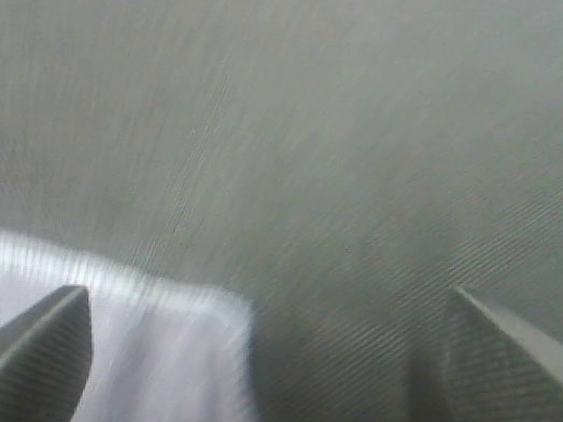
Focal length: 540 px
Measured from the camera, the farther of the spot at [85, 408] and the spot at [172, 275] is the spot at [172, 275].
Measured from the camera, the spot at [54, 378] is 0.100m away.
From the look of it, the spot at [366, 312] is 0.227m from the camera.
The z-distance from the camera to the spot at [287, 348] is 0.209m.
The photo places the spot at [336, 394] at a depth of 0.204m.
In camera coordinates, the spot at [61, 392] has a depth of 0.104m.
